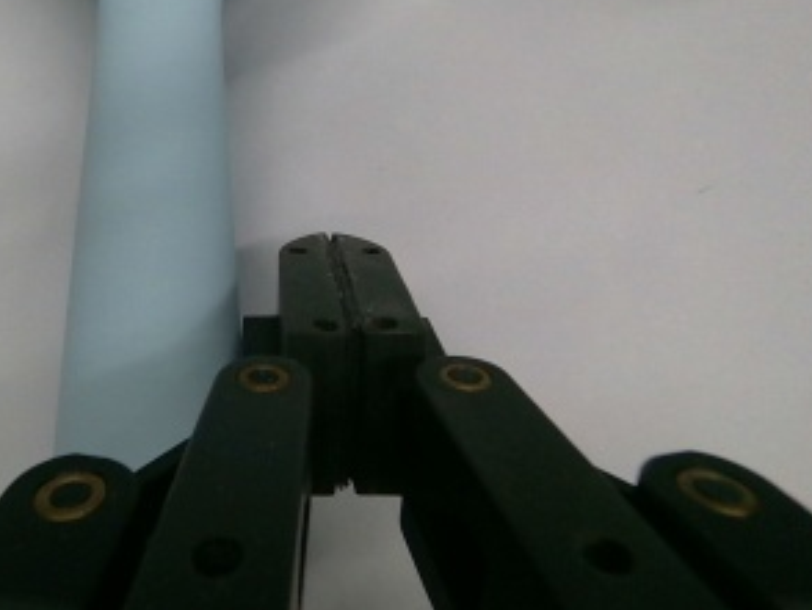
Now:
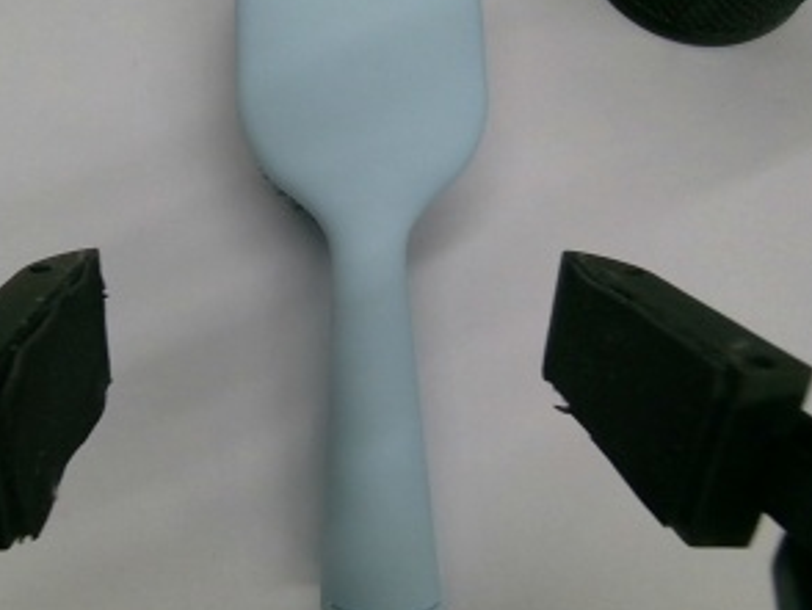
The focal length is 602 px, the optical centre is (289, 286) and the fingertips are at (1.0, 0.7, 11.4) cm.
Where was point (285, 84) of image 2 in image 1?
out of view
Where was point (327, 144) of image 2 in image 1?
out of view
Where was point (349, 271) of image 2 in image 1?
[116, 10]
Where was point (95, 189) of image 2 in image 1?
out of view
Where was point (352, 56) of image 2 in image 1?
out of view
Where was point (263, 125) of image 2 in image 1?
out of view
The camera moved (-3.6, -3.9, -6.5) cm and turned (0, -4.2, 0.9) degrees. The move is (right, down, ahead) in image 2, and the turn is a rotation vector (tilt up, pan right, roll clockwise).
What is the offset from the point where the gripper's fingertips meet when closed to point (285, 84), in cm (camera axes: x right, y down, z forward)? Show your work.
In image 1: out of view, so can't triangulate
Depth ~ 16.4 cm
Right of the camera = (x - centre x) * depth / focal length = (285 - 289) * 16.4 / 602 = -0.1 cm
Down from the camera = (y - centre y) * depth / focal length = (84 - 286) * 16.4 / 602 = -5.5 cm
Offset = (right, down, depth) - fingertips = (-0.1, -5.5, 16.4) - (1.0, 0.7, 11.4) = (-1.1, -6.2, 5.0) cm
Would the fingertips close on that exact spot? no
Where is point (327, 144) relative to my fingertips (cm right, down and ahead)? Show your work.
In image 1: out of view, so can't triangulate
Depth ~ 16.4 cm
Right of the camera = (x - centre x) * depth / focal length = (327 - 289) * 16.4 / 602 = 1.0 cm
Down from the camera = (y - centre y) * depth / focal length = (144 - 286) * 16.4 / 602 = -3.9 cm
Offset = (right, down, depth) - fingertips = (1.0, -3.9, 16.4) - (1.0, 0.7, 11.4) = (0.0, -4.6, 5.0) cm
Would the fingertips close on that exact spot? no
